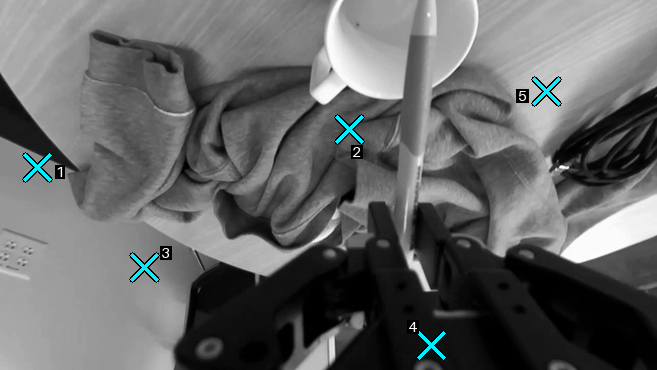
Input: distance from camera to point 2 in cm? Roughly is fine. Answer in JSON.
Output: {"estimate_cm": 34}
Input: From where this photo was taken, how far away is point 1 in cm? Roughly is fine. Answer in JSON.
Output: {"estimate_cm": 132}
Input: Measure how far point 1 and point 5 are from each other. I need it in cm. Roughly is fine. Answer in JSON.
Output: {"estimate_cm": 156}
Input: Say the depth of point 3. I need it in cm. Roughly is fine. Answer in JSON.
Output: {"estimate_cm": 147}
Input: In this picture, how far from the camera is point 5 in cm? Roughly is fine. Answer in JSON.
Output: {"estimate_cm": 38}
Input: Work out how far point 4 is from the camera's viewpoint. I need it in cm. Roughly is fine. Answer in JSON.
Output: {"estimate_cm": 7}
